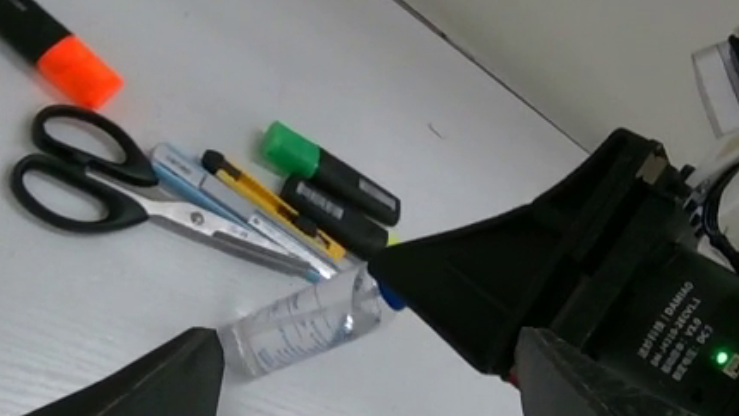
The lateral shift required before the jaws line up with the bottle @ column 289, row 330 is 1.6 inches left.
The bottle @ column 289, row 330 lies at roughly 12.3 inches from the camera.
